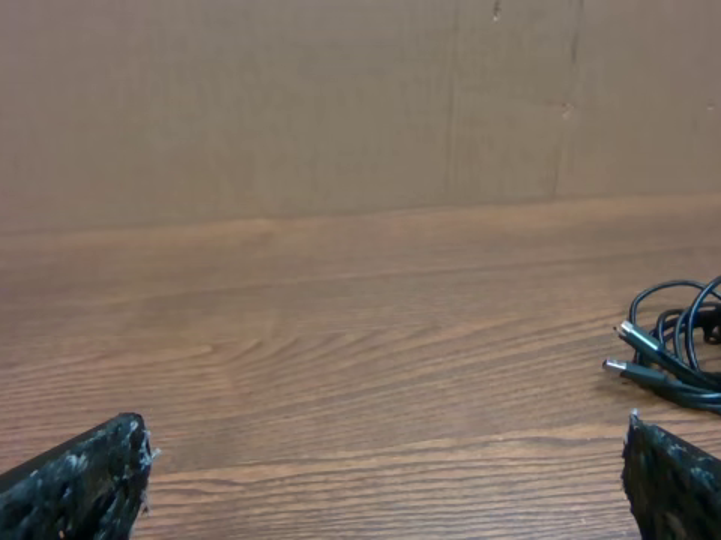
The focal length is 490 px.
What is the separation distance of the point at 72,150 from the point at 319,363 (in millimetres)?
415

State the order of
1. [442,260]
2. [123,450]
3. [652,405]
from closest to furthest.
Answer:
[123,450] < [652,405] < [442,260]

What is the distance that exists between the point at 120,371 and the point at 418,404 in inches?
8.86

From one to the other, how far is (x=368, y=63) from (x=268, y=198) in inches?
7.96

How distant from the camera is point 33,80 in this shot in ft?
1.771

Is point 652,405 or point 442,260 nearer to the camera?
point 652,405

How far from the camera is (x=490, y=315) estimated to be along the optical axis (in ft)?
1.364

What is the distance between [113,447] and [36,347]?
1.298ft

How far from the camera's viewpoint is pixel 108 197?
60.6 centimetres

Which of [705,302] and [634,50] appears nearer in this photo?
[705,302]

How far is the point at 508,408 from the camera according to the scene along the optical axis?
321 millimetres

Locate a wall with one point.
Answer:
[214, 105]

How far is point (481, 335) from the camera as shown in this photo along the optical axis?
1.290 ft

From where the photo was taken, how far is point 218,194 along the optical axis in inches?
24.08

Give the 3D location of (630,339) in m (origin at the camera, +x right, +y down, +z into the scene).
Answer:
(0.188, 0.049, 0.326)

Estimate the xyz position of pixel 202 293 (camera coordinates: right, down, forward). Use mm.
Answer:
(-149, 22, 474)

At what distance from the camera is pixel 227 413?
0.334 meters

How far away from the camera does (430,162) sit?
61.1 centimetres
